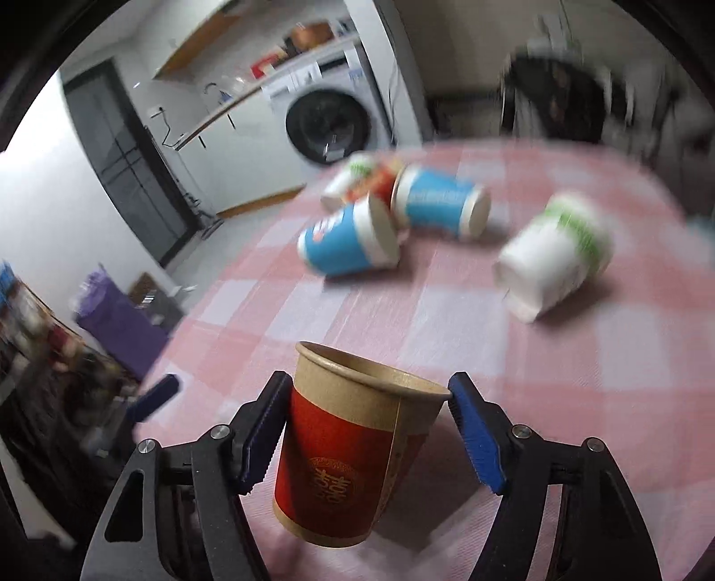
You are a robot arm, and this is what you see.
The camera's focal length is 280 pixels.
Q1. Tell me the distance from the viewpoint to the red paper cup seen at (358,452). (in inches) Use a full sentence.
A1. The red paper cup seen at (358,452) sits 3.4 in from the camera.

Q2. Need depth of the spot at pixel (353,103) from the camera. (in inches) Use a full sentence.
A2. In this image, the depth of the spot at pixel (353,103) is roughly 41.5 in.

Q3. How far off is the spot at pixel (528,413) from whoever took this picture, in inches? Use a full sentence.
A3. The distance between the lens and the spot at pixel (528,413) is 5.5 in.

Q4. Work out which of the spot at pixel (574,190) and the spot at pixel (454,435) is closer to the camera. Use a full sentence.
A4. Checking the spot at pixel (574,190) against the spot at pixel (454,435), the one with less depth is the spot at pixel (454,435).

Q5. Depth of the spot at pixel (394,242) from the viewer, in inches? Use a full sentence.
A5. The camera depth at the spot at pixel (394,242) is 10.2 in.

Q6. The spot at pixel (352,219) — depth, in inches? Tell me briefly.
A6. The depth of the spot at pixel (352,219) is 9.1 in.

Q7. Under 10 in from the camera, the spot at pixel (487,288)?
A7. yes

